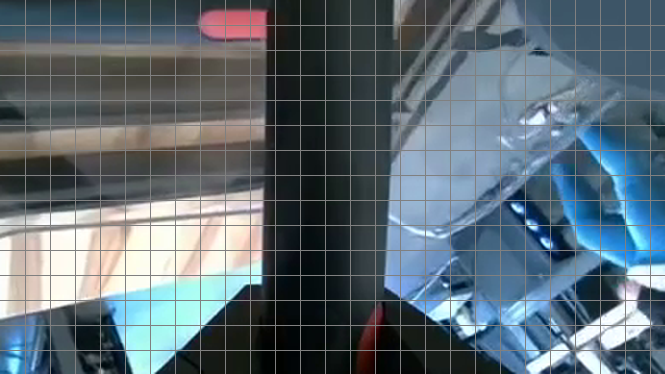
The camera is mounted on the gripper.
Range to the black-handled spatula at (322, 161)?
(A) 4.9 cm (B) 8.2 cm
B
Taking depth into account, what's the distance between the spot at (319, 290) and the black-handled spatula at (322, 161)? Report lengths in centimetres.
1.9 cm
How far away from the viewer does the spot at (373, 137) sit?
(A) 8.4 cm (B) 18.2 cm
A
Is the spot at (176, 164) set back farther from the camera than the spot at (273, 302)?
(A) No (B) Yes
B
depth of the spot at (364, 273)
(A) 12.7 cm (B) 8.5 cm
B
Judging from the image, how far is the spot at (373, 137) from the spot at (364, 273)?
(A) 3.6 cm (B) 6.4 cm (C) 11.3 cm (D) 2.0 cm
D
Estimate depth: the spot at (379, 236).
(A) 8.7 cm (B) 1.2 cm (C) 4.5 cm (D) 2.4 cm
A
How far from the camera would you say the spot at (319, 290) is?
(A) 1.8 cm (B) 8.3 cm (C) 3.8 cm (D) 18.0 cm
B
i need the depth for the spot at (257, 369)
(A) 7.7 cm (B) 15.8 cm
A
